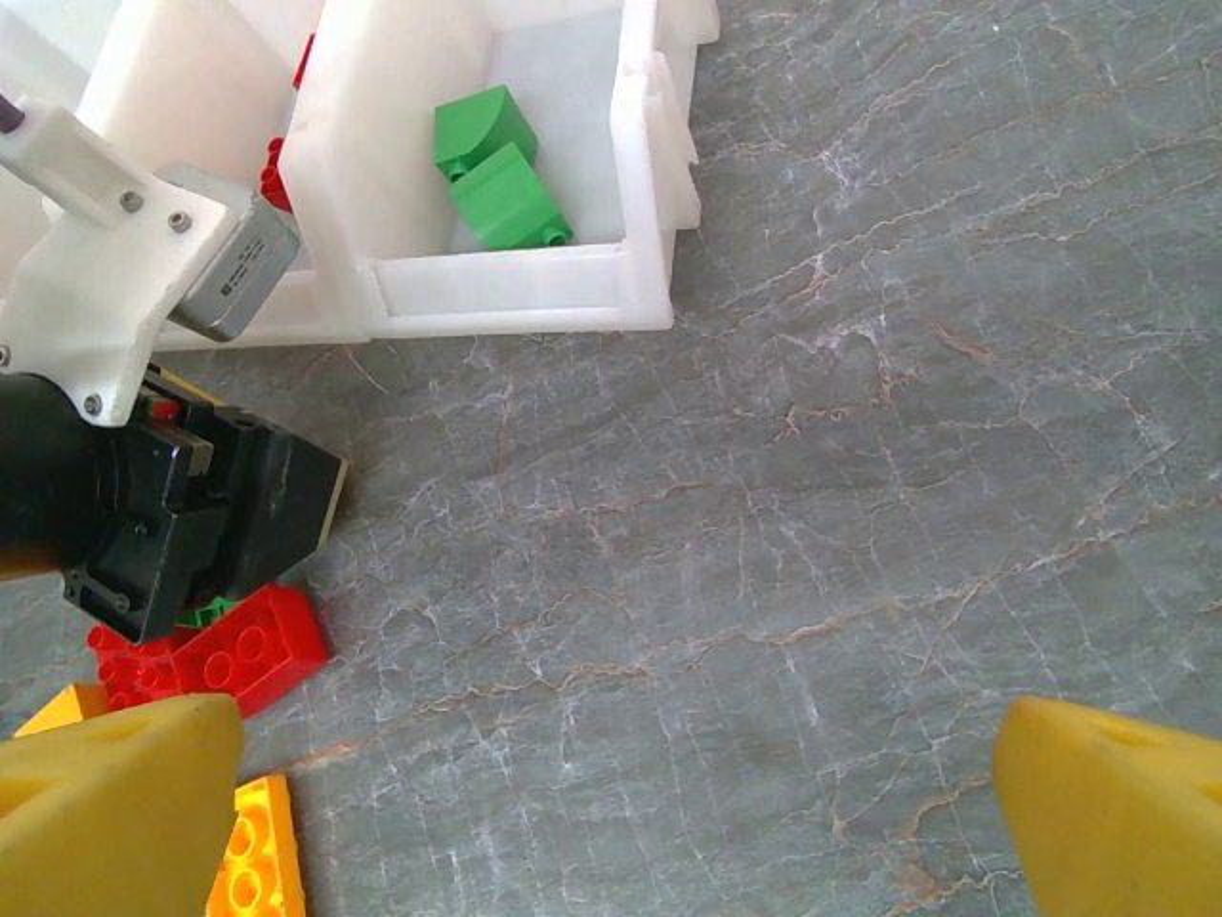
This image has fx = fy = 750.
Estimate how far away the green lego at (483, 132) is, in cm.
30.3
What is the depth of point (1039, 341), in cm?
22.9
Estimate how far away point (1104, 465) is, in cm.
21.3
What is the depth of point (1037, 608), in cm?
20.7
